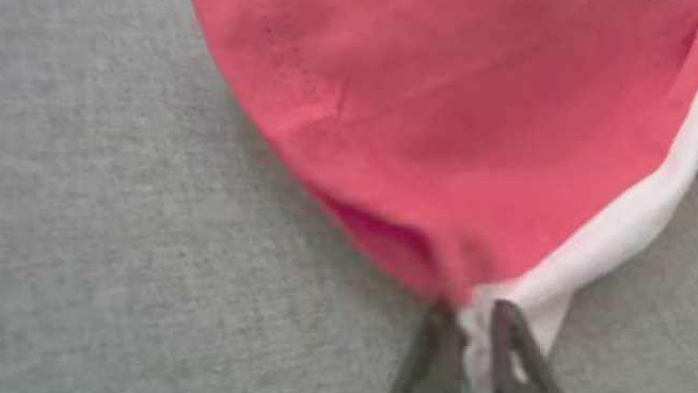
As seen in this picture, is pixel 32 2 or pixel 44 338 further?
pixel 32 2

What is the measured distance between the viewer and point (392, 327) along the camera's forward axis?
0.11 meters

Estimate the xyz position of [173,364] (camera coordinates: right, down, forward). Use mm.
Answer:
(-29, 28, 92)

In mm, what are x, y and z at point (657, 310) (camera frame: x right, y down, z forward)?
(84, 30, 127)

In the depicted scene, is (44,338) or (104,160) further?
(104,160)

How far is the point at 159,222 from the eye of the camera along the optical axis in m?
0.11

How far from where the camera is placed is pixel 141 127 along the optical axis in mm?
124

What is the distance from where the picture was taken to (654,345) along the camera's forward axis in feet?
0.39

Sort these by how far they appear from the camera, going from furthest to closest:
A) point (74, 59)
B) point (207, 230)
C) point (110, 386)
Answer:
point (74, 59) → point (207, 230) → point (110, 386)

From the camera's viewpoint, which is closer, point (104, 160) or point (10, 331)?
point (10, 331)

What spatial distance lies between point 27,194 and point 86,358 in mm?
34

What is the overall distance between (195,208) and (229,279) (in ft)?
0.06

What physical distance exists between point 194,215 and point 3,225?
0.098 ft

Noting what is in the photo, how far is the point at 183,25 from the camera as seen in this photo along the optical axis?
15.2 cm

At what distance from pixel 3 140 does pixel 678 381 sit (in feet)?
0.51

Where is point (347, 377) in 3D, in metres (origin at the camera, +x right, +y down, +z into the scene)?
(-0.001, 0.034, 0.097)

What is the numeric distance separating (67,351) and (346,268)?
0.05 m

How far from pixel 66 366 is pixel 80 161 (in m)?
0.04

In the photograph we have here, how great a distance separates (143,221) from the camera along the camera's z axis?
109 mm

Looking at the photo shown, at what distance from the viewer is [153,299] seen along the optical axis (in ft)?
0.32

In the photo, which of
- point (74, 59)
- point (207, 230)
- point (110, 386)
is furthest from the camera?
point (74, 59)

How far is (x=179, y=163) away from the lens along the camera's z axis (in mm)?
120

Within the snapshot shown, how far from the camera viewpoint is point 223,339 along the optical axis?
0.317 ft
